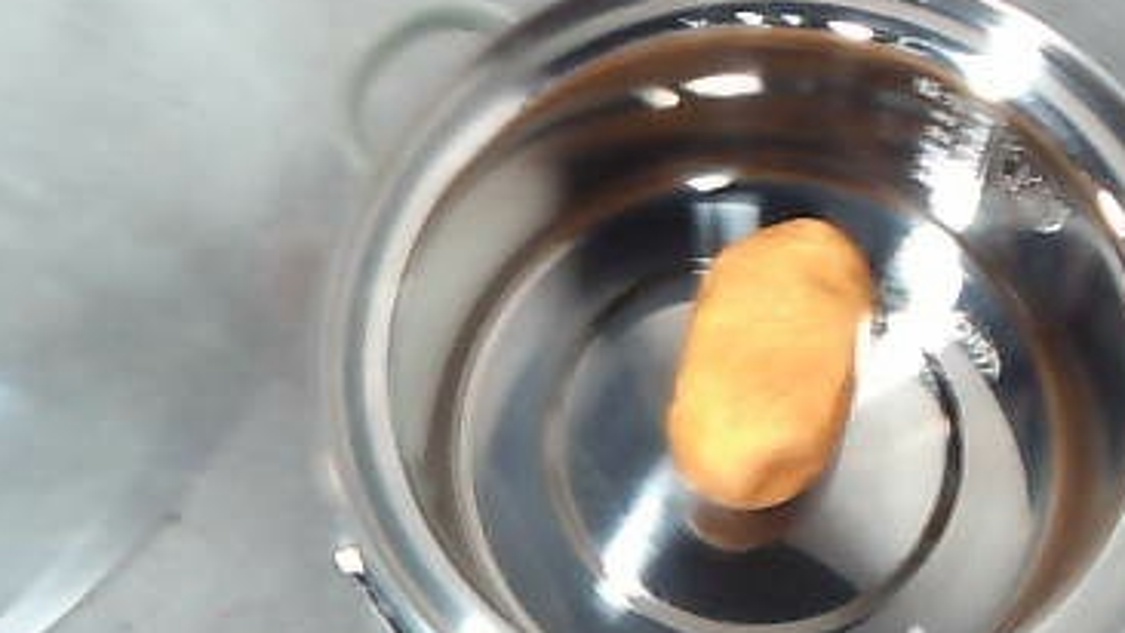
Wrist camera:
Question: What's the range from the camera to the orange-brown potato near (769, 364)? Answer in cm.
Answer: Roughly 38.9 cm.

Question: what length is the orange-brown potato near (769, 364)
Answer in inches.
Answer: Probably 3.5 in.

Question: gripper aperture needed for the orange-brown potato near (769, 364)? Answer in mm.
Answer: 52 mm wide.

